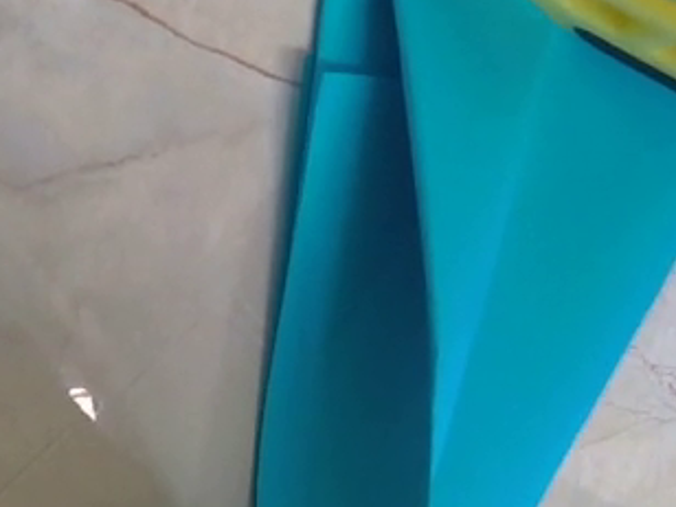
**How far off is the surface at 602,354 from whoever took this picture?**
The surface at 602,354 sits about 15 centimeters away.

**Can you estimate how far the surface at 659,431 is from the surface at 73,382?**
I'd say 14 centimeters.

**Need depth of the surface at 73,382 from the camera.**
Approximately 7 centimeters.

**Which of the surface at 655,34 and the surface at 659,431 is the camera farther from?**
I think the surface at 659,431.

